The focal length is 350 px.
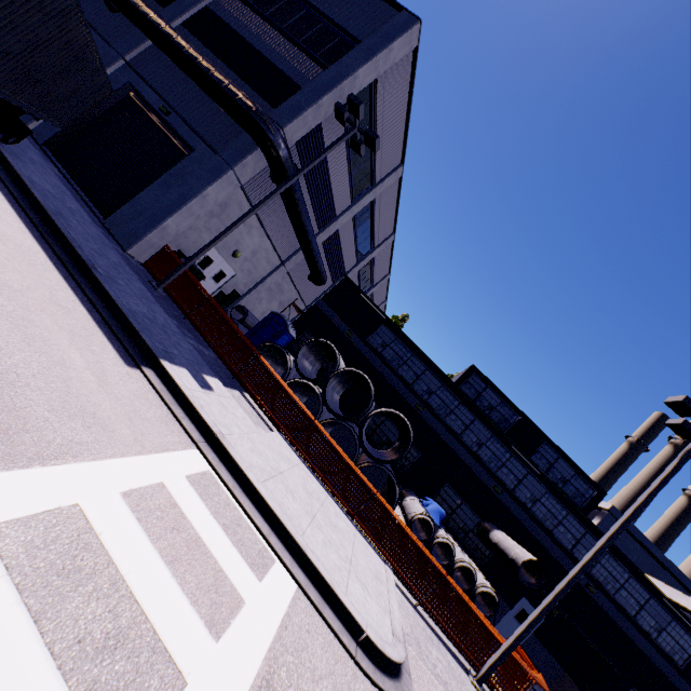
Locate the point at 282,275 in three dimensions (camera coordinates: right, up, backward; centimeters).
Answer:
(-408, 449, -2230)

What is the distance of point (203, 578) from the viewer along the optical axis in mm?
3986

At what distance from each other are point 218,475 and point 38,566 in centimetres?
353

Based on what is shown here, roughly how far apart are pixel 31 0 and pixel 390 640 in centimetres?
1226

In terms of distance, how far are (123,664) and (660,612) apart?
81.8 ft

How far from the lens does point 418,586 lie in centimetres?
1125

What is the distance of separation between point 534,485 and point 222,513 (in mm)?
18814

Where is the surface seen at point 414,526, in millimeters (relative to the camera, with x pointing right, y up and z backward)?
(2977, -7852, -15000)

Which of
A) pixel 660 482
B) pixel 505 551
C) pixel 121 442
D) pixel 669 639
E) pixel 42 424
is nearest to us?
pixel 42 424

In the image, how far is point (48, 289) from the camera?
6004 millimetres

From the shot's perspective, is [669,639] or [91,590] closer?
[91,590]

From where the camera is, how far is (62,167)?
565 inches

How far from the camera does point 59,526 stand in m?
3.01

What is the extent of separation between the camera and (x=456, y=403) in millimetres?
20094

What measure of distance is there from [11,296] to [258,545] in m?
5.21

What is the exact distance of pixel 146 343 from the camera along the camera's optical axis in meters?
7.22

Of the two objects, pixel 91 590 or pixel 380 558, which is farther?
pixel 380 558

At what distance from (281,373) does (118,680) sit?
17551 mm

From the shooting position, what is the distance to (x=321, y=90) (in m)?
13.8

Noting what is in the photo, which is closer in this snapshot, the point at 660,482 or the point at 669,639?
the point at 660,482

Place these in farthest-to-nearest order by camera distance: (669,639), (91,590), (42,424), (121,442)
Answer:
(669,639)
(121,442)
(42,424)
(91,590)

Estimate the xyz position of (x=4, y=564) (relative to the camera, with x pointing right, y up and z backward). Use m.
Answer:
(-2.43, -1.56, -2.46)

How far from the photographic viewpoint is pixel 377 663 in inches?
225
